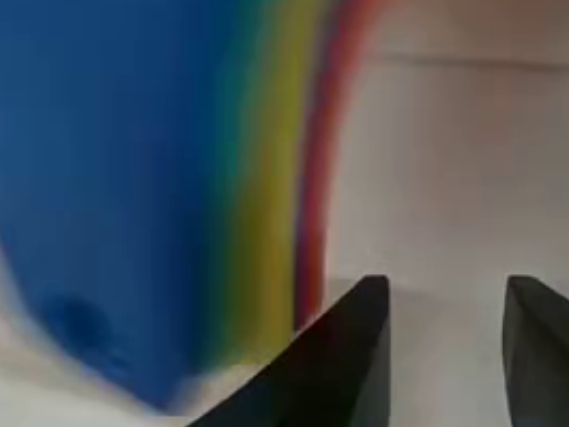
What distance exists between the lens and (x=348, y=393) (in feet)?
0.23

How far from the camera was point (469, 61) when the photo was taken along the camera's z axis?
0.370ft

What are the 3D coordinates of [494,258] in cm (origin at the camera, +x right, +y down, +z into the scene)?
(3.7, 0.8, 11.7)

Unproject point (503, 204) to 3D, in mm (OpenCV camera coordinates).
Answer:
(38, -1, 115)

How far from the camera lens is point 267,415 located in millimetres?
65

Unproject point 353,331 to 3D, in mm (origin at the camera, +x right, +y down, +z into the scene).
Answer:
(9, 14, 84)

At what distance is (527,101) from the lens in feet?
0.36

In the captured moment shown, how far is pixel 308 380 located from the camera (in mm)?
72

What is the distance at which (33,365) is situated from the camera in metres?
0.18

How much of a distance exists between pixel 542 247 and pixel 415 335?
0.097 feet

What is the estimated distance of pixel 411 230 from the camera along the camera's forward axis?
0.407ft

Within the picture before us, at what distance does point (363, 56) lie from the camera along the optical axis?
0.401ft

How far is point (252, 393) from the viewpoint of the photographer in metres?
0.07

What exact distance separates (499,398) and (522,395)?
1.34 inches
